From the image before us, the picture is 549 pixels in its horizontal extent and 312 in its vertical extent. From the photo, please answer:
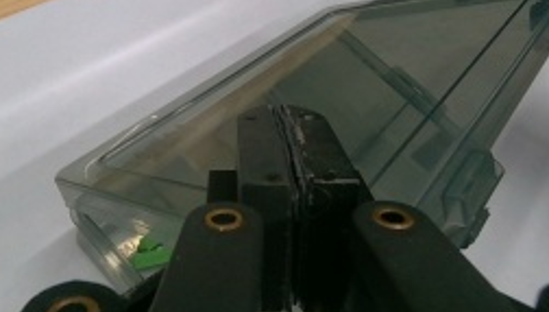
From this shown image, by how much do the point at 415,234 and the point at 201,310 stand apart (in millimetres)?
34

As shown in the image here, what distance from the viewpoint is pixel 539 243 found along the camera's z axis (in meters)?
0.31

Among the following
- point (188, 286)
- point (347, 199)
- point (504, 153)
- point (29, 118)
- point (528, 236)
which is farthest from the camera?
point (504, 153)

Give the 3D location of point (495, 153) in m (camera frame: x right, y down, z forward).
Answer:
(0.152, -0.002, 0.344)

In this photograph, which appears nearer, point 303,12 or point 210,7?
point 210,7

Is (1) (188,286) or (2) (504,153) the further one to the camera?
(2) (504,153)

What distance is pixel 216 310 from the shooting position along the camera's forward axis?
57mm

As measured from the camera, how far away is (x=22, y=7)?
287mm

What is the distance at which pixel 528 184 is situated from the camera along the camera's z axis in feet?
1.12

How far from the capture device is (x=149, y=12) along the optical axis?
29.7 centimetres

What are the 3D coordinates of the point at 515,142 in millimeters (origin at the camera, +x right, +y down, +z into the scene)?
(173, -10, 360)

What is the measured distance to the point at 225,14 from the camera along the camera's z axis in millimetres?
321

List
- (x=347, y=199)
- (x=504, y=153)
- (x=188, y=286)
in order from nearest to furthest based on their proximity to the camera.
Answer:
(x=188, y=286) → (x=347, y=199) → (x=504, y=153)

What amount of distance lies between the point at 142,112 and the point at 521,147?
0.893ft

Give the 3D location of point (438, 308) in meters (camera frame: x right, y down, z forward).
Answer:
(0.019, 0.018, 0.057)

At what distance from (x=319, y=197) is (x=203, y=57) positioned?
9.00 inches

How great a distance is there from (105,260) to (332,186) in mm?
154

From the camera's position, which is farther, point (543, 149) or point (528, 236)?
point (543, 149)

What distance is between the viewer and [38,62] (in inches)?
9.70

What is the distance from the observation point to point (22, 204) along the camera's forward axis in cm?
20.5

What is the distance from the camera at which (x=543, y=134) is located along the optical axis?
0.38m

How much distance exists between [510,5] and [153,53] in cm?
19.0
